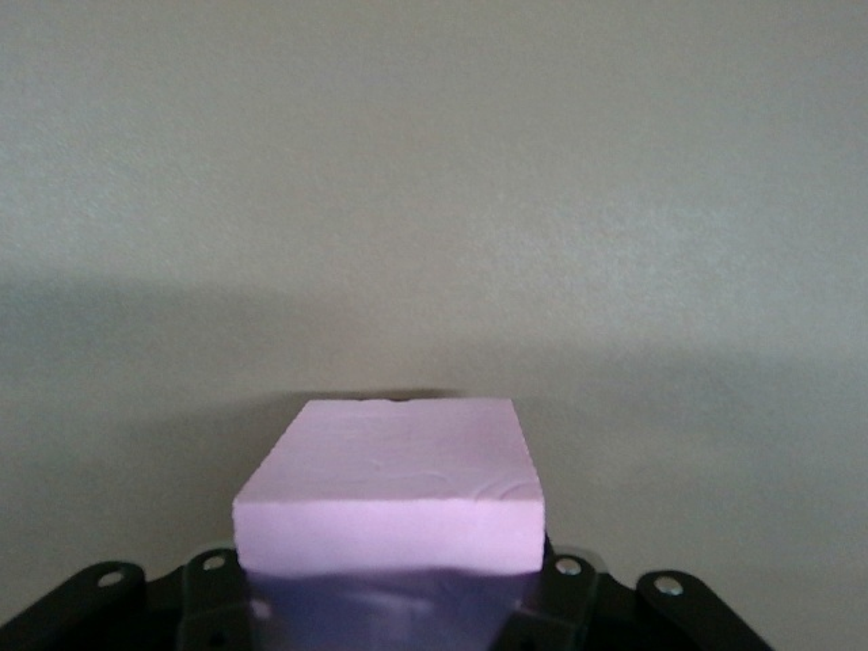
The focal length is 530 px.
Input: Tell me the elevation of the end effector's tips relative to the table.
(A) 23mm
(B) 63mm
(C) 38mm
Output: A
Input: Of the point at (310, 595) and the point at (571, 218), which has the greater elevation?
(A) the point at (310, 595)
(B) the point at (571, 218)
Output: A
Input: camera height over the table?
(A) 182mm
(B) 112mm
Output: A
